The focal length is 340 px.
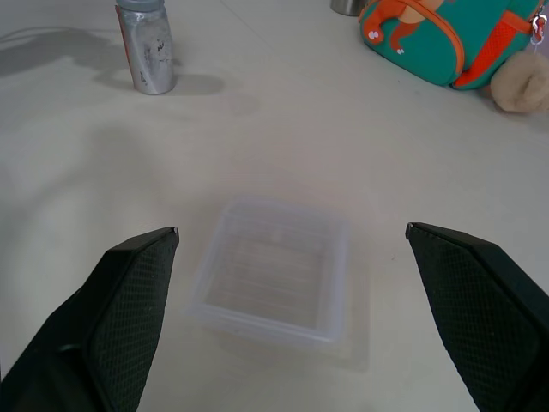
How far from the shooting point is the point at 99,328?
0.06 m

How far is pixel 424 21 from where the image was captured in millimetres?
500

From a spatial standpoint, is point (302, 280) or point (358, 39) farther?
point (358, 39)

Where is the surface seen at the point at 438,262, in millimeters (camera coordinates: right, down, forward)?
(43, 15, 85)

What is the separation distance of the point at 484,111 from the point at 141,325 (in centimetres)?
57.4

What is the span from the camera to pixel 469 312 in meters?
0.07

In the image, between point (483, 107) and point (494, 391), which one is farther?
point (483, 107)

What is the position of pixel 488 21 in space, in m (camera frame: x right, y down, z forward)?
(0.296, -0.246, 0.455)

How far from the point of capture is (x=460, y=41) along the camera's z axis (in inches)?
18.87

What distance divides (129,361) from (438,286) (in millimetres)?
74

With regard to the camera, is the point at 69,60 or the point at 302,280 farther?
the point at 69,60

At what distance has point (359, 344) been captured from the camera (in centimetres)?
23.5

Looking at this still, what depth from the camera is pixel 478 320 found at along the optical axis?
69 millimetres

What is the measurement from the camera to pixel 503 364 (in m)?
0.06

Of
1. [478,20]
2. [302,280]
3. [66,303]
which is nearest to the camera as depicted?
[66,303]

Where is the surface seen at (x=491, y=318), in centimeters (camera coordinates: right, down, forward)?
(4.3, 2.2, 6.5)

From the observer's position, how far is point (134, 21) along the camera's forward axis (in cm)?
35.6

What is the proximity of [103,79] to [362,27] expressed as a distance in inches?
16.61

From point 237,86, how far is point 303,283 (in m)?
0.30

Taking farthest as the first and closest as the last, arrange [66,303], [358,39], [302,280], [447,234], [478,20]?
1. [358,39]
2. [478,20]
3. [302,280]
4. [447,234]
5. [66,303]

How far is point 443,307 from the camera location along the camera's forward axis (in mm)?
82

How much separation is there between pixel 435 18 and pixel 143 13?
40.0 cm
